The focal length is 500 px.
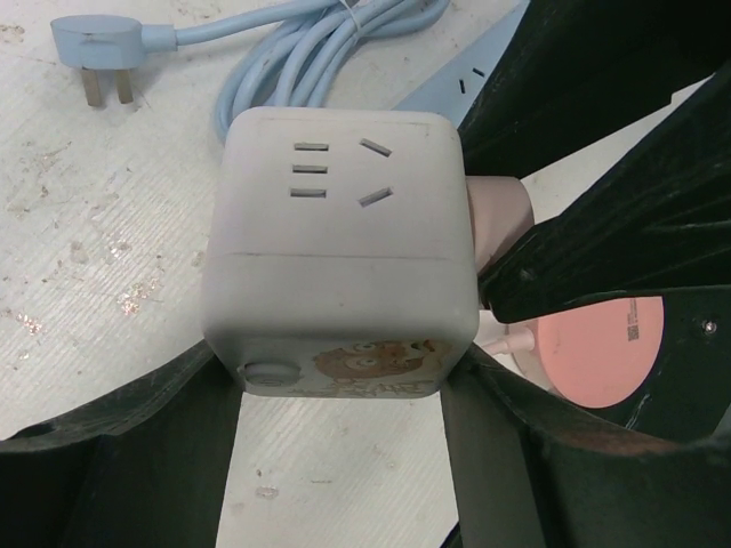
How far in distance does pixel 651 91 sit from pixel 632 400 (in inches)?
10.74

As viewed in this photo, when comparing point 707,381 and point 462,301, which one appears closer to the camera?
point 462,301

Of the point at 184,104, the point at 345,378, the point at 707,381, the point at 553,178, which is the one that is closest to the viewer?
the point at 345,378

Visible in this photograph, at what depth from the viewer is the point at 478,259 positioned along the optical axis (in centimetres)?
11.4

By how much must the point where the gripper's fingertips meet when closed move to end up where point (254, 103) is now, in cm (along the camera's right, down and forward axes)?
(-4.7, -10.1, 9.0)

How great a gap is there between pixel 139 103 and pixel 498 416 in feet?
0.77

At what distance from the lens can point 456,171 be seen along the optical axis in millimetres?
105

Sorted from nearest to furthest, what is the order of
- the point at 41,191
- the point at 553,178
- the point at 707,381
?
1. the point at 41,191
2. the point at 553,178
3. the point at 707,381

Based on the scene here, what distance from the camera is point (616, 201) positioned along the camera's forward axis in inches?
3.58

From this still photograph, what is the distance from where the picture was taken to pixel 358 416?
0.909 ft

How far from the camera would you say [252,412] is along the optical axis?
0.26m

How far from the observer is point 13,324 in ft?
0.73

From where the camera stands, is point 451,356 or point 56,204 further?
point 56,204

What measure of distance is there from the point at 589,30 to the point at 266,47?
0.586ft

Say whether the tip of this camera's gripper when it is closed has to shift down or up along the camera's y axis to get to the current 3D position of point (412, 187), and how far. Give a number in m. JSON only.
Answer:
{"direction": "up", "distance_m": 0.036}

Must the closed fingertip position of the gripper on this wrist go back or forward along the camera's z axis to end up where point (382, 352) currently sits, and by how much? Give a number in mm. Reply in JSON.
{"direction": "back", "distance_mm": 49}

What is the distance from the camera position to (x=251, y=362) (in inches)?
4.18

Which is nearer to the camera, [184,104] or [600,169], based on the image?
[184,104]

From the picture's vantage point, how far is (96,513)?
0.218ft

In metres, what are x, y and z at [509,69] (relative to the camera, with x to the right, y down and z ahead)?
(0.034, -0.048, 0.116)

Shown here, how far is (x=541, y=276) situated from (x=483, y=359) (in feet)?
0.08

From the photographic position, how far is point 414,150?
0.10 meters

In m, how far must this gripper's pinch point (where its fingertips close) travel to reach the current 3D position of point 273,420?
0.13

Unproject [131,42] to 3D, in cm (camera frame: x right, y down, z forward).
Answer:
(-10.1, -10.0, 21.2)

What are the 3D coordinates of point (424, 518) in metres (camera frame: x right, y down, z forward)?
(0.035, 0.145, 0.290)

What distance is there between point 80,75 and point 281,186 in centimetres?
19.5

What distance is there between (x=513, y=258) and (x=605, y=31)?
2.12 inches
